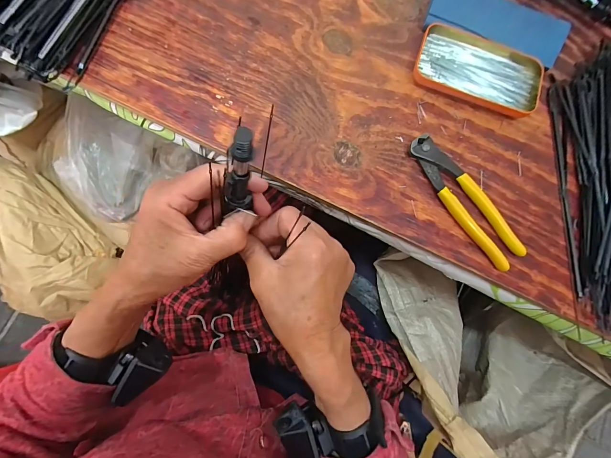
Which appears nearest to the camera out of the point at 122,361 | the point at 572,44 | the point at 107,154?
the point at 122,361

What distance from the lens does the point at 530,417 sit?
1.562 feet

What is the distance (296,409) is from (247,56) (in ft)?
1.212

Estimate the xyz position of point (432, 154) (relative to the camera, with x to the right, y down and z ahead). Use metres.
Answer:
(0.138, -0.081, 0.338)

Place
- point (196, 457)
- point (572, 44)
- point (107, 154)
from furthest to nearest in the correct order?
point (107, 154) > point (572, 44) > point (196, 457)

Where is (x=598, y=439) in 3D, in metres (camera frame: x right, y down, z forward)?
(0.619, 0.444, 0.657)

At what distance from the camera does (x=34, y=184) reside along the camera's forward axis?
0.773 meters

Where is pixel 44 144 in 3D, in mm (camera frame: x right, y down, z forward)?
(-710, -230, 849)

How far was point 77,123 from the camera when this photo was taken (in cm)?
60.6

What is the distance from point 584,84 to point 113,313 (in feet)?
1.792

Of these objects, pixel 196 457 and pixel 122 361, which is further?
pixel 122 361

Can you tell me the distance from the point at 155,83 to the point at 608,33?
0.558 m

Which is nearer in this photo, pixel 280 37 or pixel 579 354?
pixel 280 37

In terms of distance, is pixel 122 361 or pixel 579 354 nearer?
pixel 122 361

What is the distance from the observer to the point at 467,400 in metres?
0.515

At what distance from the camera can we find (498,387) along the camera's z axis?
0.512m

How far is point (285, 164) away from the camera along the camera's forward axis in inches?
13.06

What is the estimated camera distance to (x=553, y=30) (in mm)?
355

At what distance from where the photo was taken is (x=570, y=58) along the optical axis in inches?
14.75

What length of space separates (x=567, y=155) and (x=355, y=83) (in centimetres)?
26.0

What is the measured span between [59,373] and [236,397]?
0.175m

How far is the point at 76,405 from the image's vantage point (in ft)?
0.881

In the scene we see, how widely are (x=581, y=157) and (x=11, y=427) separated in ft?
1.995
